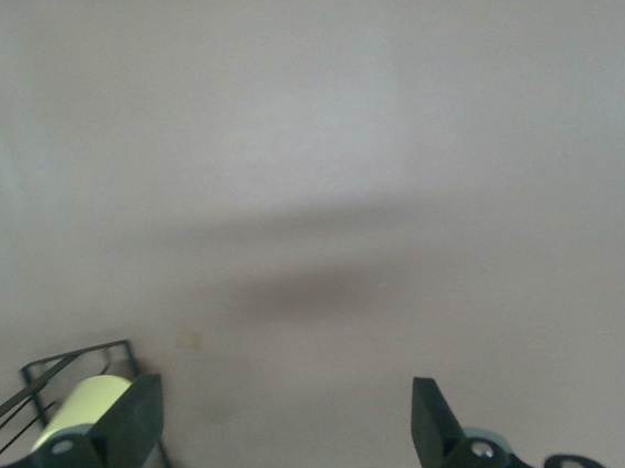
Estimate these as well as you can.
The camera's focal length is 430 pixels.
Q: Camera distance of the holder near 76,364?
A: 514 millimeters.
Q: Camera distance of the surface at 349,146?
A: 472 millimeters.
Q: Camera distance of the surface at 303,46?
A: 456 millimeters.
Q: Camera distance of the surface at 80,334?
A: 508 millimeters.
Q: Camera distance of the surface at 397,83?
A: 461 millimeters.
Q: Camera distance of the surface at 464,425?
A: 519 millimeters.
